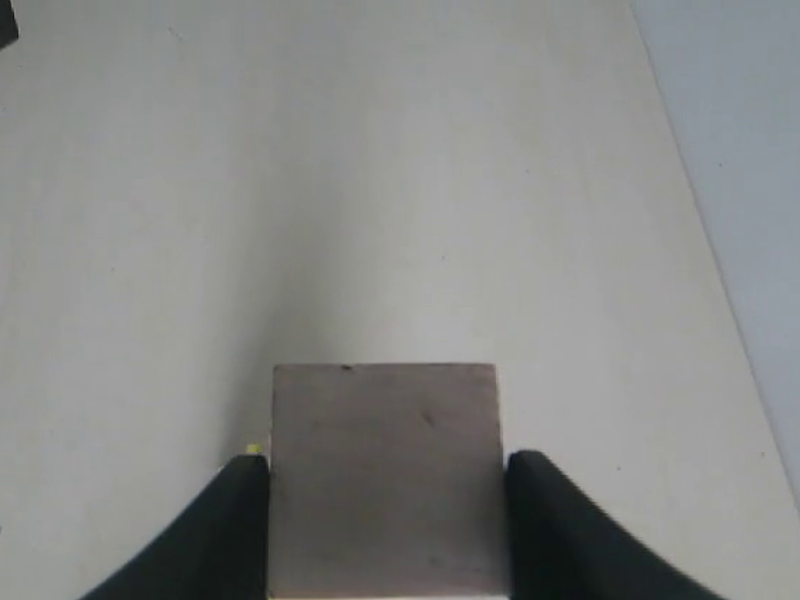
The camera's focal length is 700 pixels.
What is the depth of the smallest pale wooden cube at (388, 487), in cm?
11.2
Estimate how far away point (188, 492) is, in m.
0.384
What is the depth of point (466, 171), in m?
0.550
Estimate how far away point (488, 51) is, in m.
0.626
